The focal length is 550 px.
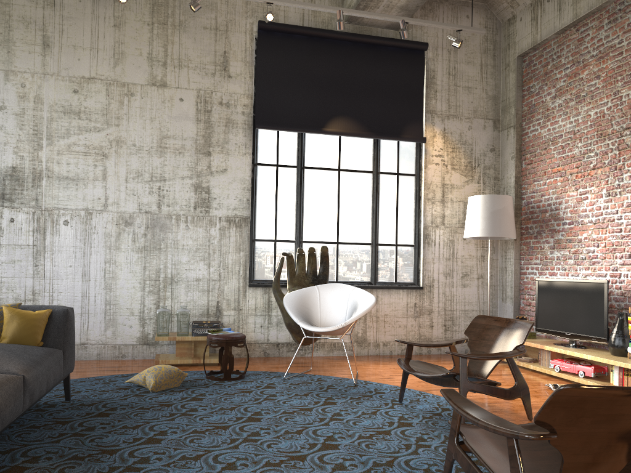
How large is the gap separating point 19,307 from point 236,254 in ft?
10.4

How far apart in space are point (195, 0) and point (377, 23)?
8.90 feet

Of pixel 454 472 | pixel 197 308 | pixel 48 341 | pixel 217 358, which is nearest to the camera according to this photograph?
pixel 454 472

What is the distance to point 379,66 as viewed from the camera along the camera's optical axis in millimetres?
7760

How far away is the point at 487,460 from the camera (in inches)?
97.6

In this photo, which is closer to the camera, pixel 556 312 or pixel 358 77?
pixel 556 312

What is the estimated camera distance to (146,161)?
22.9 ft

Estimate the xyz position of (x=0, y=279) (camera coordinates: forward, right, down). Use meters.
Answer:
(6.54, -3.78, 0.31)

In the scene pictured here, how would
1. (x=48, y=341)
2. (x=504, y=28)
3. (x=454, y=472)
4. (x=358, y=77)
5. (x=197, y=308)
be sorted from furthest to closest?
(x=504, y=28)
(x=358, y=77)
(x=197, y=308)
(x=48, y=341)
(x=454, y=472)

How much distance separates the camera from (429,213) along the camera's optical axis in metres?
7.94

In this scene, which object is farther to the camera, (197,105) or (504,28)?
(504,28)

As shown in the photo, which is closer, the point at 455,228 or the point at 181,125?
the point at 181,125

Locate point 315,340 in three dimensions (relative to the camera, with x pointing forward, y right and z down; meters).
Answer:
(7.04, 0.00, 1.11)

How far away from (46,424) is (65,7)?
17.3 feet

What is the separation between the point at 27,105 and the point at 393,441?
586 cm

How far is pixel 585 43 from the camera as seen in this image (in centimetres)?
674

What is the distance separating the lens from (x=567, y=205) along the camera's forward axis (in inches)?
274

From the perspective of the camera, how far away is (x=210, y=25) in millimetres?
7227

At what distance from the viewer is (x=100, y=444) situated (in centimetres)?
358

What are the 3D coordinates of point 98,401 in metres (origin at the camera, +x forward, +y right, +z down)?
(4.73, -1.88, 1.27)

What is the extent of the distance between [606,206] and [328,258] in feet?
10.9

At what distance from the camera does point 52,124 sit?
6.72m

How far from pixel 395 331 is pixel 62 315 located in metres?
4.66
